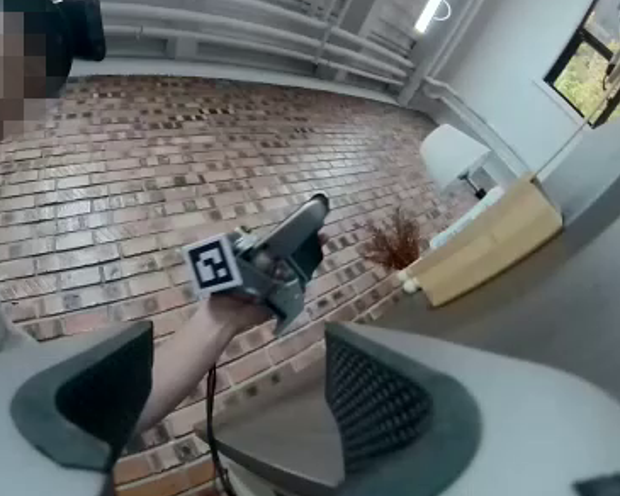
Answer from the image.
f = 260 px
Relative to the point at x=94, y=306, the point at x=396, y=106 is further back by 2.17 metres.
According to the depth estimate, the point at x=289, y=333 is 0.76 metres from the camera.
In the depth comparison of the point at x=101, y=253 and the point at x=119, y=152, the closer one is the point at x=101, y=253.
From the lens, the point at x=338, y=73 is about 2.07 metres away.
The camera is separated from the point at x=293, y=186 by 1.09 metres.
